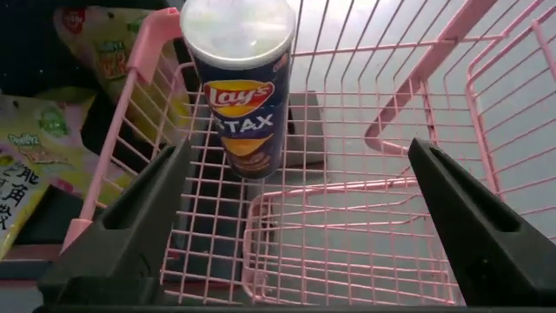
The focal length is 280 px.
**Question:** Need depth of pixel (454, 189) from the camera. (in cm) Answer in JSON.
**Answer:** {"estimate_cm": 9.0}

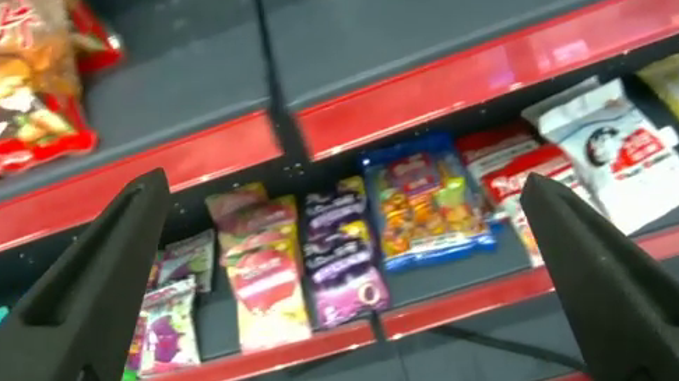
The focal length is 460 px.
**Question:** Need depth of pixel (281, 338) from the camera. (in cm) Answer in JSON.
**Answer:** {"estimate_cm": 66.8}

